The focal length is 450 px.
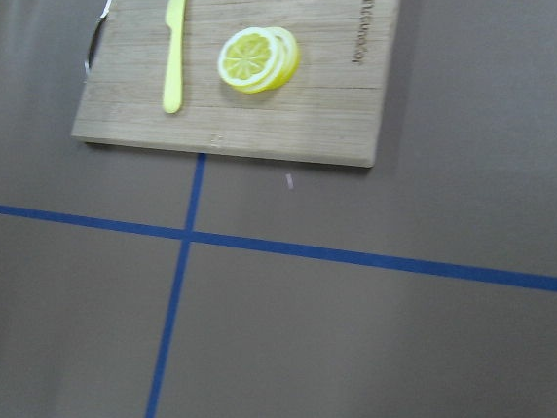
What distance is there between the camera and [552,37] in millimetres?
348

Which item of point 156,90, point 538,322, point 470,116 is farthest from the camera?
point 156,90

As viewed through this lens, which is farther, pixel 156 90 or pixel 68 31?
pixel 68 31

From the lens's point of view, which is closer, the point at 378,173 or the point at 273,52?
the point at 378,173

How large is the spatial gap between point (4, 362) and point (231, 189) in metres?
0.308

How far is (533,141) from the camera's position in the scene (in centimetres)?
33.5

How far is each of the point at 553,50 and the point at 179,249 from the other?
0.353 meters

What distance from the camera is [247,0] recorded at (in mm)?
447

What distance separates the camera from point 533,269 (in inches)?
12.45

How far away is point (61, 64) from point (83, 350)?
13.45 inches

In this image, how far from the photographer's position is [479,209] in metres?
0.338

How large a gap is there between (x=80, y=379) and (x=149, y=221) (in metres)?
0.164

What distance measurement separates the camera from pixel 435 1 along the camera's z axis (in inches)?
15.32

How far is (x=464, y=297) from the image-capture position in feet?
1.075

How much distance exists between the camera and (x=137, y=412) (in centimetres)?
40.1

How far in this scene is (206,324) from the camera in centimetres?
39.7

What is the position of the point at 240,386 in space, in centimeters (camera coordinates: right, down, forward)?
(-3.2, 14.7, 37.3)

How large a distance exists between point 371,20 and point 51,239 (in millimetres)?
394

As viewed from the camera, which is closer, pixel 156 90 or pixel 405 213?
pixel 405 213

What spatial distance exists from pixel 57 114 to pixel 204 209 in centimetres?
24.4

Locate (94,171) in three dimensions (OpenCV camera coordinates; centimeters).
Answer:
(-19.9, -4.1, 48.7)

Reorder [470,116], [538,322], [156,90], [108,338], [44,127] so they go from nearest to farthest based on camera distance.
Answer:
[538,322] → [470,116] → [108,338] → [156,90] → [44,127]

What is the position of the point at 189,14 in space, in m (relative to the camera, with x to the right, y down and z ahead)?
(-0.093, -0.204, 0.470)
